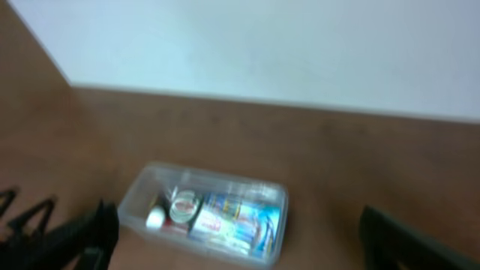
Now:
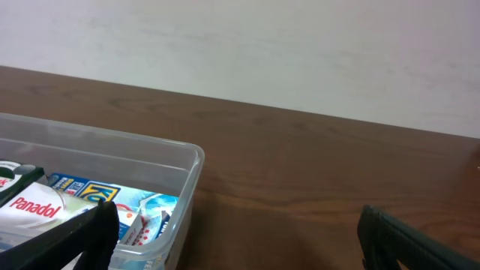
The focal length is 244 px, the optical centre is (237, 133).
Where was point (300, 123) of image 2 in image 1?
[361, 127]
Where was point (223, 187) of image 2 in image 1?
[300, 197]
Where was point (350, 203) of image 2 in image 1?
[391, 209]
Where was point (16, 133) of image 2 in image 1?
[188, 180]
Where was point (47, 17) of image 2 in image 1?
[159, 60]
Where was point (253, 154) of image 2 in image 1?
[321, 166]
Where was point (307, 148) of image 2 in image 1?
[364, 156]
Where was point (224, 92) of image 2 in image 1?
[295, 100]
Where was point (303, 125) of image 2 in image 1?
[364, 130]
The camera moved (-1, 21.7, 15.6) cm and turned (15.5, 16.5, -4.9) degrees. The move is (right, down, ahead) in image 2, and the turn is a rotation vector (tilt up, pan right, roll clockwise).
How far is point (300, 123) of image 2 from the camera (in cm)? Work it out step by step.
Same point in image 1: (361, 127)
Lens distortion: small
Without the rotation = (361, 127) rotated by (-15.5, -16.5, 4.9) degrees = (282, 199)
Shift in y = 199 − 123 = 76 px
Pixels from centre = 199 − 133 = 66 px
Depth = (focal length × move down − pixels from centre × move ahead) / shift = (244 × 21.7 − 66 × 15.6) / 76 = (5294.8 − 1029.6) / 76 = 4265.2 / 76 = 56.1 cm
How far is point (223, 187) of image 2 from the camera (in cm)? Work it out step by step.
Same point in image 1: (300, 197)
Lens distortion: small
Without the rotation = (300, 197) rotated by (-15.5, -16.5, 4.9) degrees = (222, 275)
Shift in y = 275 − 187 = 88 px
Pixels from centre = 275 − 133 = 142 px
Depth = (focal length × move down − pixels from centre × move ahead) / shift = (244 × 21.7 − 142 × 15.6) / 88 = (5294.8 − 2215.2) / 88 = 3079.6 / 88 = 35.0 cm
